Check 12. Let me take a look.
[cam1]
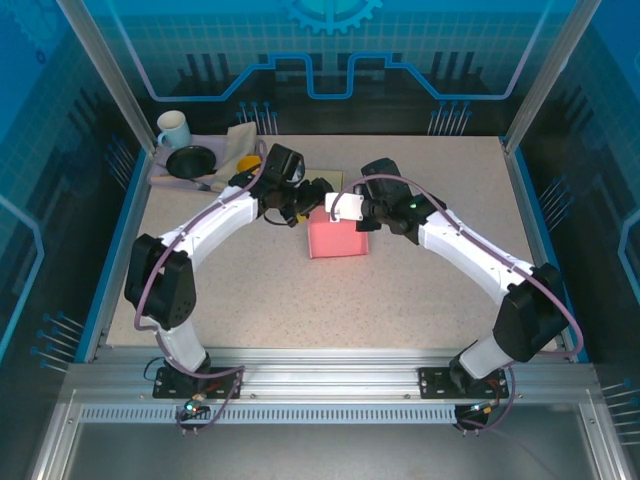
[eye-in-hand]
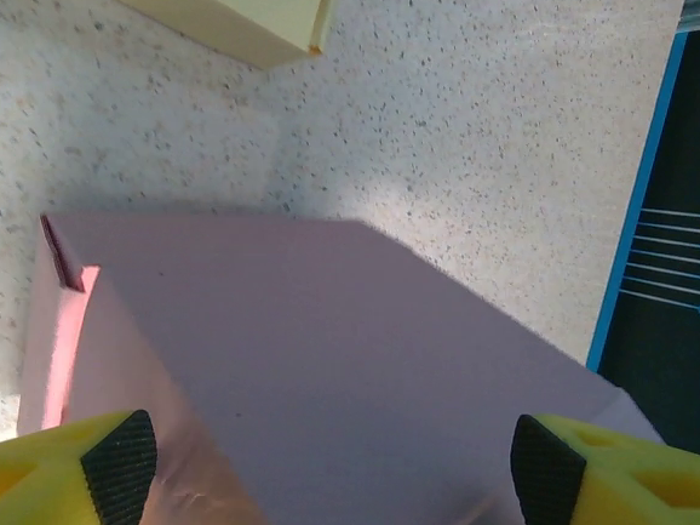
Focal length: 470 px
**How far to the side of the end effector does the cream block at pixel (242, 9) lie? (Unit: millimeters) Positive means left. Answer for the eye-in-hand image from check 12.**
36

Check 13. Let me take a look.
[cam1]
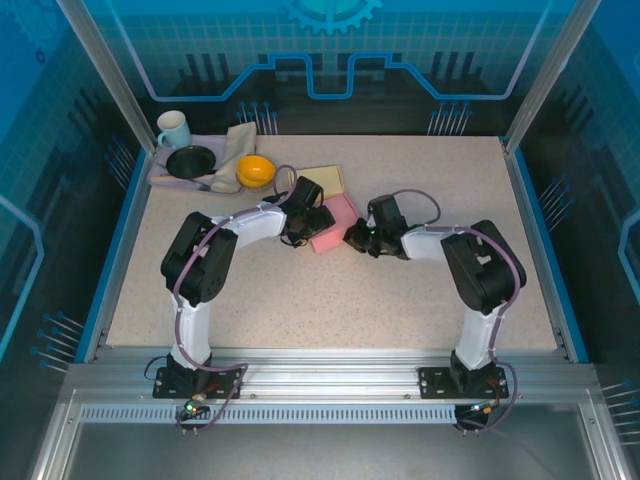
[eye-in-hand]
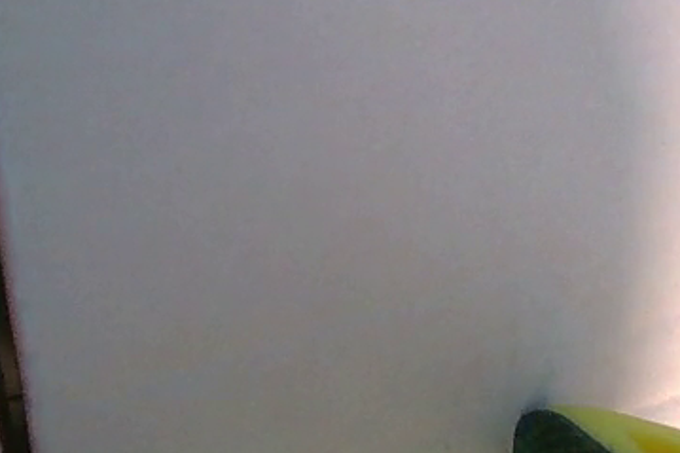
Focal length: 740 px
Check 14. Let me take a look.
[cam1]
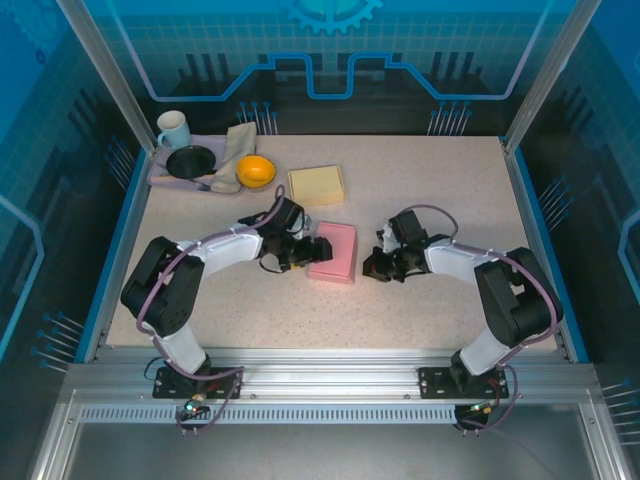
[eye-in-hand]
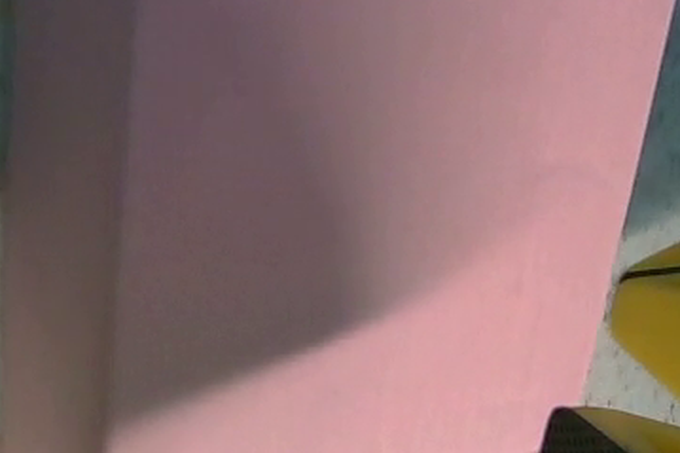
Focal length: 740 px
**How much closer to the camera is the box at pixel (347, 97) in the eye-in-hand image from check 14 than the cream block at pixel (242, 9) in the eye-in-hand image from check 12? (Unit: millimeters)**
88

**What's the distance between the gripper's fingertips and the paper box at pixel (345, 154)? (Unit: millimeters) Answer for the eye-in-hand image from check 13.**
45

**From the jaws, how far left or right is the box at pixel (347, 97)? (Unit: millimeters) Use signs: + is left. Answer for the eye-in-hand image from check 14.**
-13

